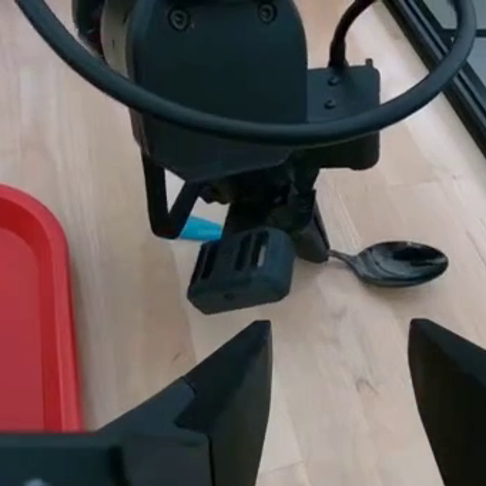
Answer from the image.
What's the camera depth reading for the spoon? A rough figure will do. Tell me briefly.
In camera coordinates, the spoon has a depth of 329mm.
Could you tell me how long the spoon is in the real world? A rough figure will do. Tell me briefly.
Based on the photo, the length of the spoon is estimated at 71mm.
